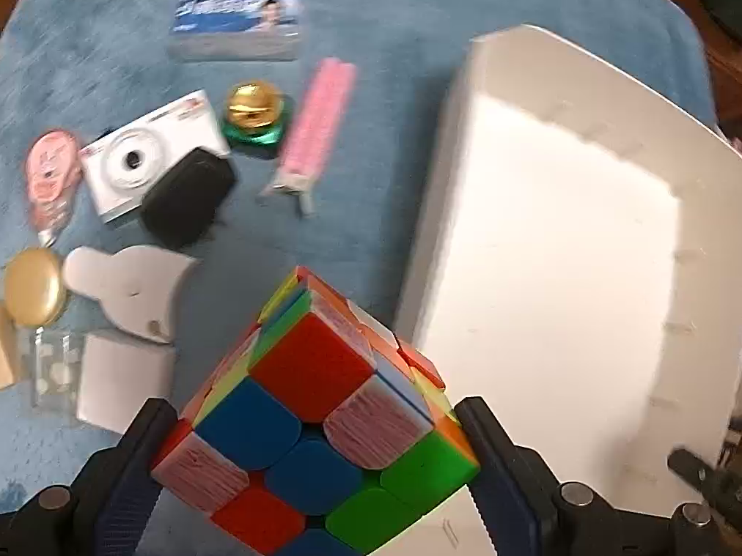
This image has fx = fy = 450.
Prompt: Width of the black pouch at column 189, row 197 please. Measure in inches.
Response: I'd estimate 1.7 inches.

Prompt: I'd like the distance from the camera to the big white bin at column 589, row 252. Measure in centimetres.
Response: That's 27.8 centimetres.

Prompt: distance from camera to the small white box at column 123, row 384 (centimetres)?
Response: Approximately 24.6 centimetres.

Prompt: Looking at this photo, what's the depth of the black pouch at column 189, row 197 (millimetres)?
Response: 242 millimetres or so.

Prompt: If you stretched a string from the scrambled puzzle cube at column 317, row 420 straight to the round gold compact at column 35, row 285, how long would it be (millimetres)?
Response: roughly 254 millimetres

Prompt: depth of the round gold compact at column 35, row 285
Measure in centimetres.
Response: 25.9 centimetres or so.

